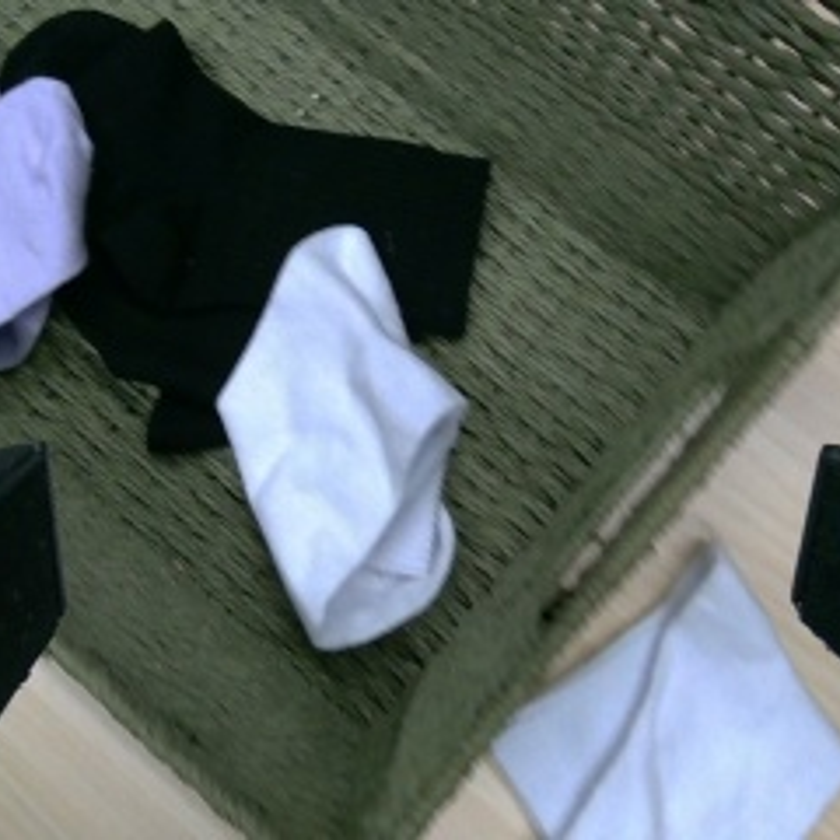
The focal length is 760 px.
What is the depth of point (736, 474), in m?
0.295
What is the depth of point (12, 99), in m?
0.287
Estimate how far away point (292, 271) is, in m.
0.277
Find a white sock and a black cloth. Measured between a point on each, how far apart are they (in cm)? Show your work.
White sock: at (341, 414), depth ≈ 26.8 cm
Black cloth: at (218, 183), depth ≈ 30.0 cm
Gap in the image plane ≈ 10.4 cm
Depth gap = 30.0 - 26.8 = 3.2 cm
Distance = √(gap in the image plane² + depth gap²) = √(10.4² + 3.2²) = 10.9 cm
